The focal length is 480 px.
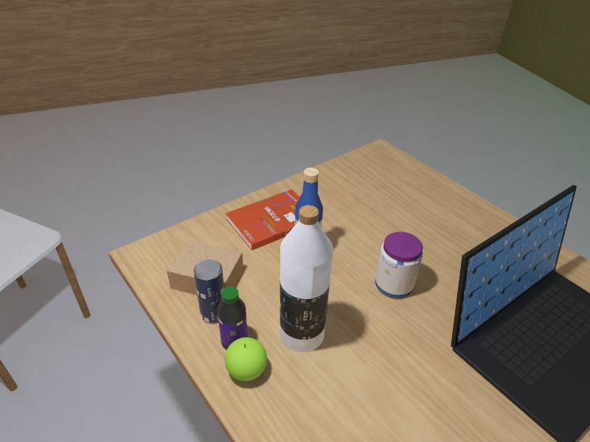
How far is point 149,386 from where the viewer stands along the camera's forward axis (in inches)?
71.28

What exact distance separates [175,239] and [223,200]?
1566mm

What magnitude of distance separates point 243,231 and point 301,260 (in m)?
0.41

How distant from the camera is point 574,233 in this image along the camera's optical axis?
8.370 ft

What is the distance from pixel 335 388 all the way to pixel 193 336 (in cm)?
29.0

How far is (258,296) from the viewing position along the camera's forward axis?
1011 mm

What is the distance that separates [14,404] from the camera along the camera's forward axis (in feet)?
5.72

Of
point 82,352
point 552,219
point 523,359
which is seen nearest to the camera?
point 523,359

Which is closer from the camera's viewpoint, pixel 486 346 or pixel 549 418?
pixel 549 418

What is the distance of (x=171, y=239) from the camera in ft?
3.74

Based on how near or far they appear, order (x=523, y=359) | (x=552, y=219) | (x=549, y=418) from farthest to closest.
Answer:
(x=552, y=219)
(x=523, y=359)
(x=549, y=418)

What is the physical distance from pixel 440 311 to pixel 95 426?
1.34 m

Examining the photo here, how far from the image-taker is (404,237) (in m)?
0.98

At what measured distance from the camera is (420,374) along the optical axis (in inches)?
34.56

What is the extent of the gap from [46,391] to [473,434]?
1.60 m

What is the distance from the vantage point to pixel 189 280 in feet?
3.23

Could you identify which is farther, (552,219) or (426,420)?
(552,219)

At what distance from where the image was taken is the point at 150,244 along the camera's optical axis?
1124 millimetres

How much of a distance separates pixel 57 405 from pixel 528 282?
1.64 meters

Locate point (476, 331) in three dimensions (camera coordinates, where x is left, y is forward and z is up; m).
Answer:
(-0.357, 0.940, -0.219)

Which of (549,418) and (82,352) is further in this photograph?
(82,352)

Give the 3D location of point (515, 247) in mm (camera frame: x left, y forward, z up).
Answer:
(-417, 899, -49)

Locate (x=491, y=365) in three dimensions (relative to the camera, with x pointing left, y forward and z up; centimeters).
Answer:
(-36.4, 88.3, -26.7)
